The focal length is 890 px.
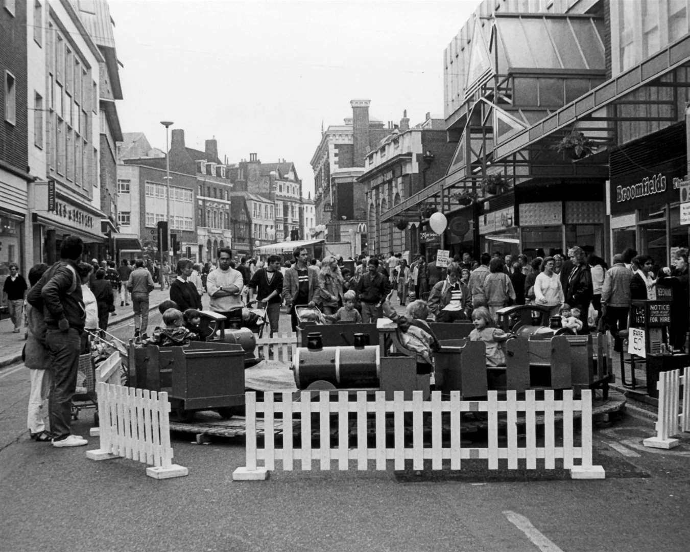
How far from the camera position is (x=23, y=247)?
1052 inches

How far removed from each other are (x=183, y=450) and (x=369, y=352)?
1.84 meters

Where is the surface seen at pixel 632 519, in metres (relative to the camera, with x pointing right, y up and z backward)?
(1.75, -1.48, -5.40)

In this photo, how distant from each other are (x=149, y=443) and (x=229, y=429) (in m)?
1.31

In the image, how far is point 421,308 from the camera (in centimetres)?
888

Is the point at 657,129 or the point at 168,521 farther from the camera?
the point at 657,129

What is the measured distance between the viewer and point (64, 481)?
21.5 feet

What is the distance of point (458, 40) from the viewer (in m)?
44.5

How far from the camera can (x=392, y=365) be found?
744 cm

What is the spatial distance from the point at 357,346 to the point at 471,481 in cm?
202

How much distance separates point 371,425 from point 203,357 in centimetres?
164

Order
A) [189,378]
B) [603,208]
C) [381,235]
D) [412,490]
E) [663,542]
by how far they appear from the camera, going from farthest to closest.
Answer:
[381,235] > [603,208] > [189,378] > [412,490] > [663,542]

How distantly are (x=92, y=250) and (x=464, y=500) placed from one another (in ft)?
140

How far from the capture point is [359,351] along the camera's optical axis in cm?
796

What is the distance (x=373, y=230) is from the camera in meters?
62.9

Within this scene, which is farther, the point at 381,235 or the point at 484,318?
the point at 381,235

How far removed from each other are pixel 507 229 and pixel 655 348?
2052 cm

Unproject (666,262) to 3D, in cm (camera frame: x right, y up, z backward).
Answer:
(678, 27, -1866)

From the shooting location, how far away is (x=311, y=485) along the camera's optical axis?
20.7ft

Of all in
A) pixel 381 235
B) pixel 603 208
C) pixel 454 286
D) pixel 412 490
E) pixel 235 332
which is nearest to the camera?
pixel 412 490

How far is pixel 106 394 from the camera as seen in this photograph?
24.2 feet

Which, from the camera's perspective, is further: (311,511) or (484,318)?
(484,318)

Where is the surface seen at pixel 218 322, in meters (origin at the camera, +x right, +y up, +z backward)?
(-1.46, -0.54, -10.27)
